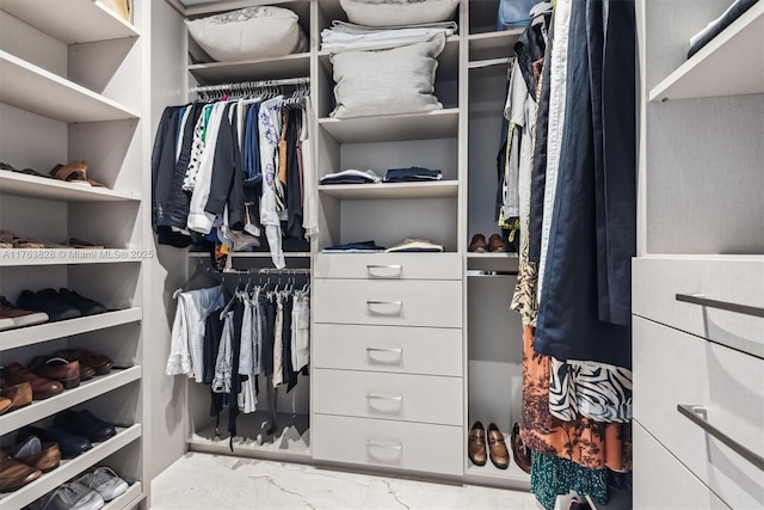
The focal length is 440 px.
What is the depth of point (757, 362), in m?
0.83
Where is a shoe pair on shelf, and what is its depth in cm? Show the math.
Pixel: (60, 303)
Opposite edges: (18, 299), (106, 309)
Size in pixels = sqrt((106 - 18)**2 + (309 - 299)**2) = 89 px
True size ~ 35.0 cm
Depth = focal length * true size / size in pixels = 440 * 35.0 / 89 = 173.0 cm
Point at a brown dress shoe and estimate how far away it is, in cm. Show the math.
Pixel: (87, 361)
Opposite edges: (57, 351), (112, 366)
Size in pixels = sqrt((112 - 57)**2 + (366 - 351)**2) = 57 px
True size ~ 24.2 cm
Depth = focal length * true size / size in pixels = 440 * 24.2 / 57 = 186.8 cm
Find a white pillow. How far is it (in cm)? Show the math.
Pixel: (248, 34)
Opposite edges: (191, 35), (302, 32)
Size in pixels = sqrt((302 - 191)**2 + (35 - 32)**2) = 111 px
True size ~ 57.5 cm
Depth = focal length * true size / size in pixels = 440 * 57.5 / 111 = 227.9 cm
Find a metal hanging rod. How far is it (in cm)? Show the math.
Pixel: (250, 85)
Opposite edges: (189, 90), (309, 79)
Size in pixels = sqrt((309 - 189)**2 + (90 - 79)**2) = 121 px
True size ~ 66.8 cm
Depth = focal length * true size / size in pixels = 440 * 66.8 / 121 = 242.9 cm
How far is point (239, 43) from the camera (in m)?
2.28
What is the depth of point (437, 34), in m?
2.11
